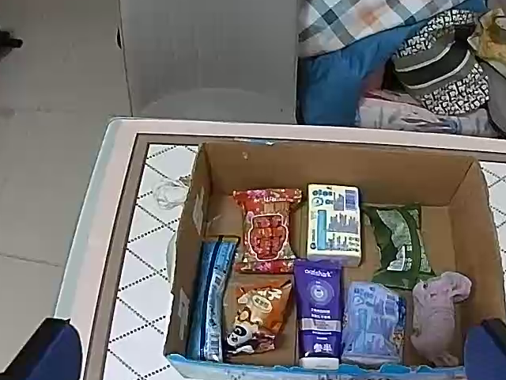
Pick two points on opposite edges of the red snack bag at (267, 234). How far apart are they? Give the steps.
Real size ~ 10.3 cm
Endpoints: (267, 189), (267, 273)
Size in the image = 273 - 189 = 84 px
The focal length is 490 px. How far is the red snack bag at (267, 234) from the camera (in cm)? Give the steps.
Distance = focal length * real size / size in the image = 490 * 10.3 / 84 = 60.1 cm
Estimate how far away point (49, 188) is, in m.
1.465
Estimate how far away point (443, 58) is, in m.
1.137
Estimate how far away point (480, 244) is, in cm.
51.0
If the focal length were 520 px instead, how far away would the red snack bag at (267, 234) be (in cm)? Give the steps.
Distance = focal length * real size / size in the image = 520 * 10.3 / 84 = 63.8 cm
